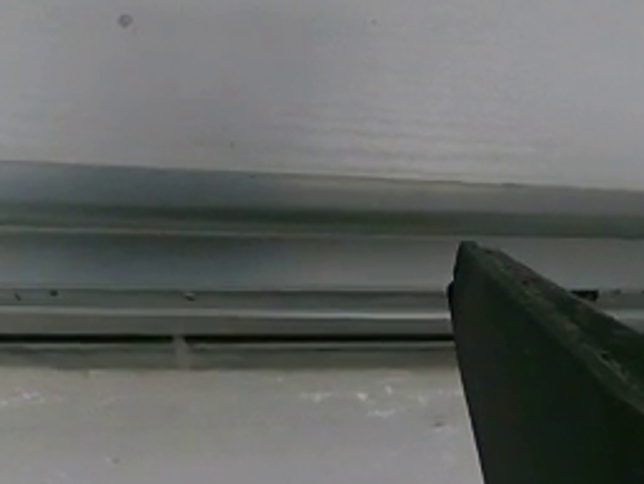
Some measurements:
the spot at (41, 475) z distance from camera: 326 millimeters
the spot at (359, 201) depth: 328 millimeters
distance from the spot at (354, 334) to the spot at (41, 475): 117 millimeters
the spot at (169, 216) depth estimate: 314 millimeters
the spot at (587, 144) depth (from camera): 338 millimeters
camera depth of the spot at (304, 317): 351 millimeters
